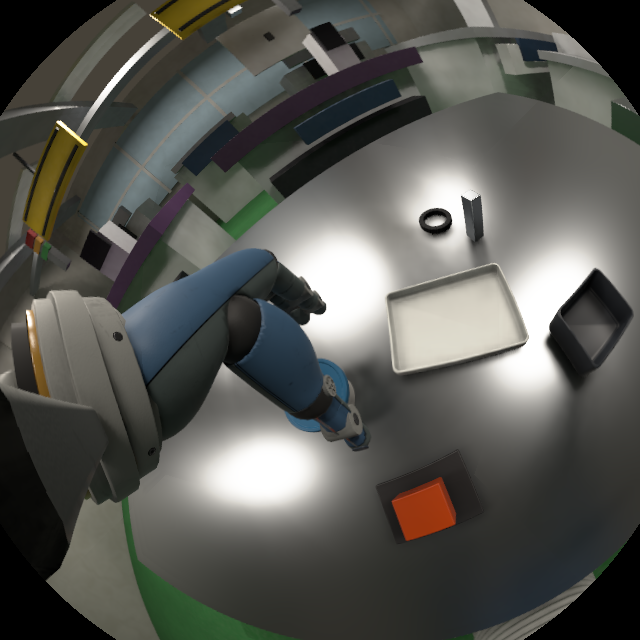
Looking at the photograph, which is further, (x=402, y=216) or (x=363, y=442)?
(x=402, y=216)

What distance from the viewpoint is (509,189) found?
11.84 inches

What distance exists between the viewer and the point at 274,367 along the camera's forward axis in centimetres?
12.0

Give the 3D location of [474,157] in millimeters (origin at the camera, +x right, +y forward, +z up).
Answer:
(400, 388, 421)

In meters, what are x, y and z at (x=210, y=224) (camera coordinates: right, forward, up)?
(-1.527, 2.744, 1.332)

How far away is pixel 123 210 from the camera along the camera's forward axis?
9.826 ft

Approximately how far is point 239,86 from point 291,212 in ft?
17.445

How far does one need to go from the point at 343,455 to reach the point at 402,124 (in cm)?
220.6

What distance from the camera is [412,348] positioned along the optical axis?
29.7 cm

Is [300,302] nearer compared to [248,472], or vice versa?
[300,302]

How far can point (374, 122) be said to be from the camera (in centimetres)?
129.9

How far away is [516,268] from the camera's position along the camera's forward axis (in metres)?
0.250

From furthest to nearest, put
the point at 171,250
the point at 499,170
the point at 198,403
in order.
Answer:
1. the point at 171,250
2. the point at 499,170
3. the point at 198,403

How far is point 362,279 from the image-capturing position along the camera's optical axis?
40.9cm

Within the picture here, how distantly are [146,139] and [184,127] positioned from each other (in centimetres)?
96.9

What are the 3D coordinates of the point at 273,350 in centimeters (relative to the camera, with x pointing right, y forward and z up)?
(-2.4, 11.7, -1.6)

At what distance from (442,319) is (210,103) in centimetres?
590.8

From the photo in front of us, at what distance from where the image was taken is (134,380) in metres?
0.055

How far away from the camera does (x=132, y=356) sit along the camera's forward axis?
0.188 feet

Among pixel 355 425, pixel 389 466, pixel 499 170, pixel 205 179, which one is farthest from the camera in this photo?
pixel 205 179

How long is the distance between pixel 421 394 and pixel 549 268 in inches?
11.13

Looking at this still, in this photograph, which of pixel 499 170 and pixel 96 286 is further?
pixel 96 286

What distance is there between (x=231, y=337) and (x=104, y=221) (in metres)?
7.284
